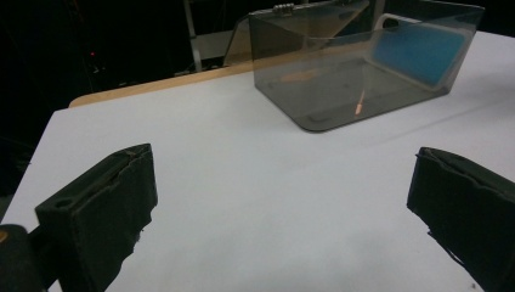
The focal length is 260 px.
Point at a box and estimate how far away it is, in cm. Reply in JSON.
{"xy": [358, 57], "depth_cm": 24.7}
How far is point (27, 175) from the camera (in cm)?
25.7
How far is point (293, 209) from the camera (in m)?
0.203
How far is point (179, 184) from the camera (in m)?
0.234
